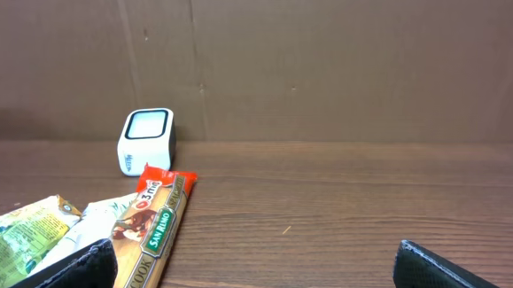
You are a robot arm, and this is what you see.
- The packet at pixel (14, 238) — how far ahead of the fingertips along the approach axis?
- Something like 14.5 cm.
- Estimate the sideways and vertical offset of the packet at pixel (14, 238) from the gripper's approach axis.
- You'd move 23.5 cm to the left and 12.2 cm down.
